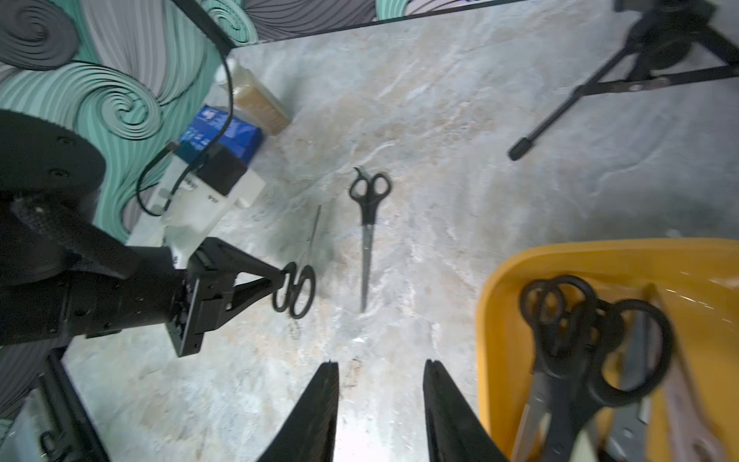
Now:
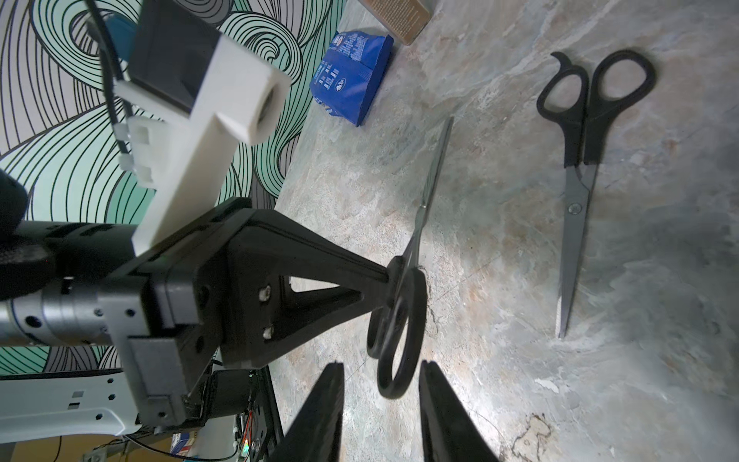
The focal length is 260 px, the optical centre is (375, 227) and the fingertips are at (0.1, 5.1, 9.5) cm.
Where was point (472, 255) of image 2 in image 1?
[320, 278]
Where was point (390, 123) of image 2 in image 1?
[261, 190]
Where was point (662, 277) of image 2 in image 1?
[395, 273]
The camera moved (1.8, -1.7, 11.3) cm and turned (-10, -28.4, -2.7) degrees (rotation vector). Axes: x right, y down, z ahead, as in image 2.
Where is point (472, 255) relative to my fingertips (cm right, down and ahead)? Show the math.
Match in image 1: (320, 278)
Lens distortion: small, but non-square pixels can throw off triangulation
Depth by eye: about 18.9 cm
Right of the camera = (x - centre x) * depth / focal length = (472 - 375) * 18.9 / 260 = 7.1 cm
Down from the camera = (y - centre y) * depth / focal length = (255 - 227) * 18.9 / 260 = 2.0 cm
From the fingertips = (right, down, depth) - fingertips = (7.1, 2.0, 18.9) - (0.1, 5.1, 9.5) = (7.0, -3.1, 9.4) cm
Between the fingers? no
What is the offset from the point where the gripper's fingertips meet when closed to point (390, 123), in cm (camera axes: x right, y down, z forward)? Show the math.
Match in image 1: (261, 190)
Lens distortion: small, but non-square pixels can throw off triangulation
Depth by eye: about 29.6 cm
Right of the camera: about 1.7 cm
Down from the camera: about -11.1 cm
From the fingertips = (right, down, depth) - fingertips = (1.7, -11.1, 29.6) - (0.1, 5.1, 9.5) = (1.6, -16.2, 20.1) cm
Between the fingers? no
